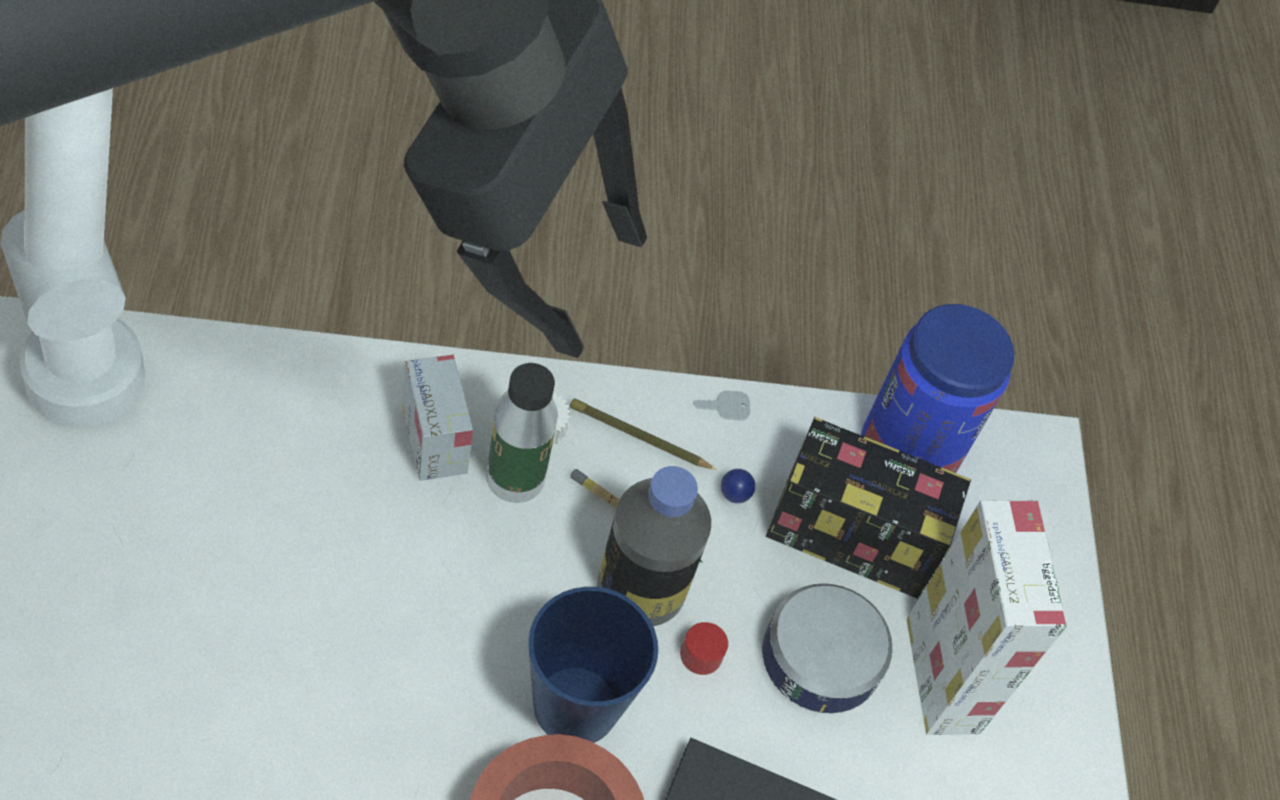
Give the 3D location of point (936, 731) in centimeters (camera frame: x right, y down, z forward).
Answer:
(20.1, 22.5, 116.4)

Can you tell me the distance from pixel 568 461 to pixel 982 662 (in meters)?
0.340

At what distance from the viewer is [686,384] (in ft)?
4.264

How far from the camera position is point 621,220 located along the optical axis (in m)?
0.892

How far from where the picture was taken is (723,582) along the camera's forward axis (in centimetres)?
121.0

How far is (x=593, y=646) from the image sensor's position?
1.132 metres

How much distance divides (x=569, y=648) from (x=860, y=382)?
3.731 ft

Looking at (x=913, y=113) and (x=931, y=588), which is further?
(x=913, y=113)

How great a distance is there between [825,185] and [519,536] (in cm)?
128.8

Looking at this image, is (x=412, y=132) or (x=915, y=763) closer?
(x=915, y=763)

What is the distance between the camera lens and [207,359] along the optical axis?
49.15 inches

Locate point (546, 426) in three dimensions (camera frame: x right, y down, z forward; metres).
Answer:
(-0.063, 0.018, 1.151)

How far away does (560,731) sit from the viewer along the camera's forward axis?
110.4cm

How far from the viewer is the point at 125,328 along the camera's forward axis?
1211 millimetres

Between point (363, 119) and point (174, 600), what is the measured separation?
1291mm

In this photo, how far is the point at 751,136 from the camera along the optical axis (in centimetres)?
241.4

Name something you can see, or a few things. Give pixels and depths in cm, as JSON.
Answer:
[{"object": "cylinder", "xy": [704, 648], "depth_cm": 115.5}, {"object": "box", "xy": [985, 617], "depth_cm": 106.4}]

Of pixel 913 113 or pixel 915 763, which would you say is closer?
pixel 915 763
